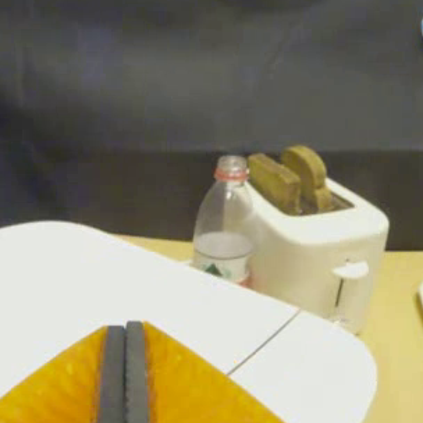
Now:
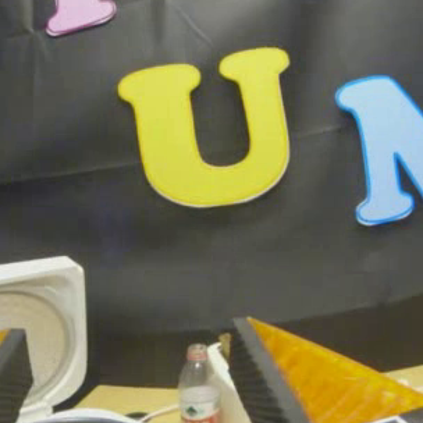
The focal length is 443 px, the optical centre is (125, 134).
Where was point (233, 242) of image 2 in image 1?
[269, 33]
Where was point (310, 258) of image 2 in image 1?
[363, 73]
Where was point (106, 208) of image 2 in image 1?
out of view
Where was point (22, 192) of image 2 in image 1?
out of view
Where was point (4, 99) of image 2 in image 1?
out of view
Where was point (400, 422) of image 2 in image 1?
on the gripper
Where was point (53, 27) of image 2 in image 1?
out of view
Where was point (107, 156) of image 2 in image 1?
out of view
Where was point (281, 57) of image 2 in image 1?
out of view
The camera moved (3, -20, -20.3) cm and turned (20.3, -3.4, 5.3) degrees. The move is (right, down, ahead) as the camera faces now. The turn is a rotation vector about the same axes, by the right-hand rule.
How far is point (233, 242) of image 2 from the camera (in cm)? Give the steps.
In image 1: (269, 33)
Lens distortion: too large to triangulate
Depth by eye ≈ 82.5 cm
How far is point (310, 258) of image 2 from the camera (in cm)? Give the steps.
In image 1: (363, 73)
Lens distortion: too large to triangulate
Depth by eye ≈ 77.4 cm
